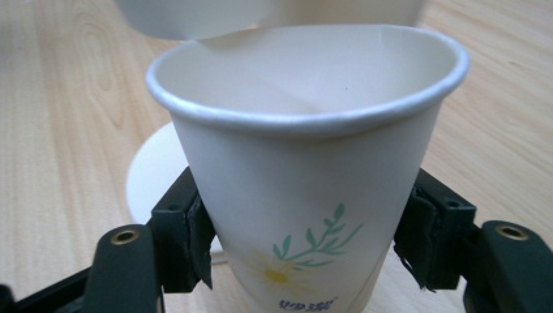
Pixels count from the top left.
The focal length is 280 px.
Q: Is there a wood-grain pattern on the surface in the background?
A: Yes, it has a light wood grain.
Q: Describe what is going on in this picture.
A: Two black gripper fingers are on either side of a white paper cup with a green leafy sprig and a yellow flower printed on it. Another white object is partly visible at the top edge, just above the cup's rim. Behind them is a light wood-grain surface with a white, rounded object resting on it.
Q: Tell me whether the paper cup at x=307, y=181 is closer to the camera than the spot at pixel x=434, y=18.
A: Yes.
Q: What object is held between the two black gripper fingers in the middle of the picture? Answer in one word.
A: Cup
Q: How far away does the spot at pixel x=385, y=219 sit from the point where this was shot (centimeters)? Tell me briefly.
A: Approximately 6.3cm.
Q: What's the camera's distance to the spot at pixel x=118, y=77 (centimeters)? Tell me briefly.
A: It's roughly 23.5cm from the lens.
